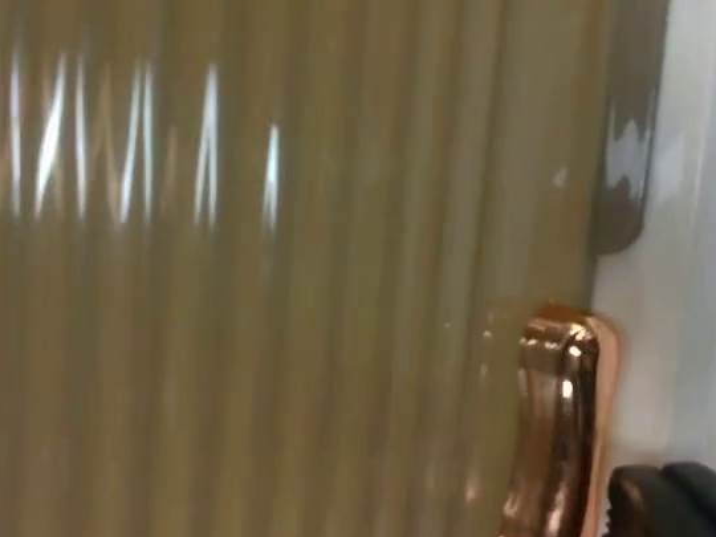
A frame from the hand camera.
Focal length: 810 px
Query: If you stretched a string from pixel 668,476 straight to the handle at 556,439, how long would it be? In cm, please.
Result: 2.2 centimeters.
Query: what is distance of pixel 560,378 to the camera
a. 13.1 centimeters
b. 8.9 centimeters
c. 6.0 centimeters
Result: a
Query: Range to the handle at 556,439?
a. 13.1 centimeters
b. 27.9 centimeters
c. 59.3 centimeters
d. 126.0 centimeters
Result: a
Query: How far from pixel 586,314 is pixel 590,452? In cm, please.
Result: 2.2 centimeters.
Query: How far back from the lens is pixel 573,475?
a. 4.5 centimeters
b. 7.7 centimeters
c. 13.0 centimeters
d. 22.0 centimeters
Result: c
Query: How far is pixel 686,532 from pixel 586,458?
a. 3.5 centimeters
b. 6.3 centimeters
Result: a
